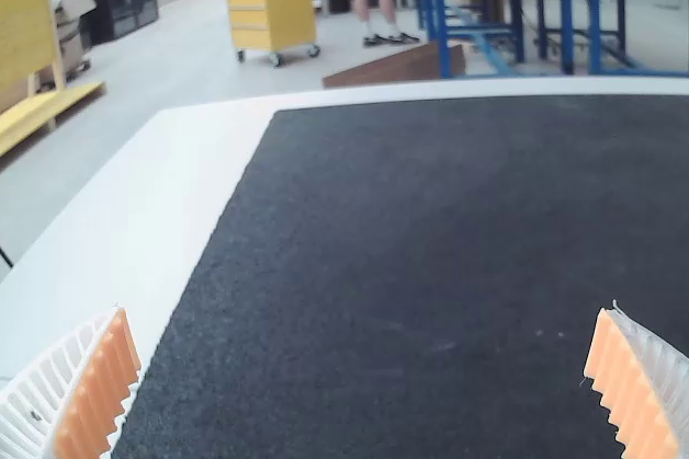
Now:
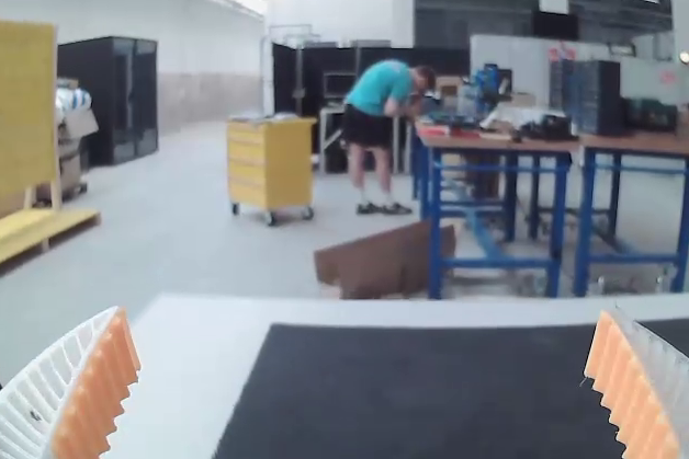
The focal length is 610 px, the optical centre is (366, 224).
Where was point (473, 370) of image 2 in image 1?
[493, 130]
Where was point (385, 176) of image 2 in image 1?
[389, 8]
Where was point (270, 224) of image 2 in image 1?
[277, 65]
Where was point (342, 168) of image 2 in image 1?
[345, 7]
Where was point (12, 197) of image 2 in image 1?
[15, 88]
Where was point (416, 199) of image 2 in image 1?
[422, 29]
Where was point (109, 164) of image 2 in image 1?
[111, 40]
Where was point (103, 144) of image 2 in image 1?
[103, 21]
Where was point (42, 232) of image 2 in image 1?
[47, 113]
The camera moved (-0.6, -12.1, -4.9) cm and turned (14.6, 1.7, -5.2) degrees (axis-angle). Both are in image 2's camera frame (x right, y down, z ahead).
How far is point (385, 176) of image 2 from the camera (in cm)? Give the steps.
Same point in image 1: (389, 8)
Lens distortion: too large to triangulate
Estimated depth ≈ 555.9 cm
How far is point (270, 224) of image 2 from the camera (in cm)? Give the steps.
Same point in image 1: (277, 65)
Lens distortion: too large to triangulate
Estimated depth ≈ 481.6 cm
